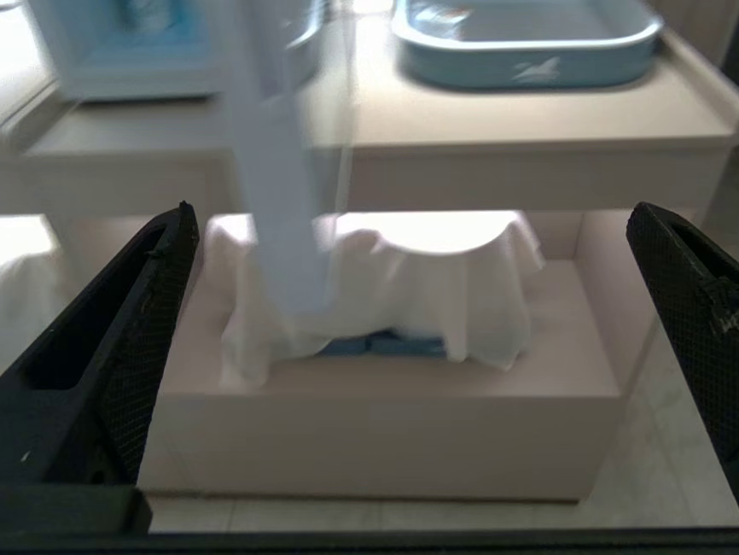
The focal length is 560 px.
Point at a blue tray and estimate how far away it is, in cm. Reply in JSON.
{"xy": [549, 28], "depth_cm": 86.9}
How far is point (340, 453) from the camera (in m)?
1.070
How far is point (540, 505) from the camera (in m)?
1.170
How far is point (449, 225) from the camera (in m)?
0.869
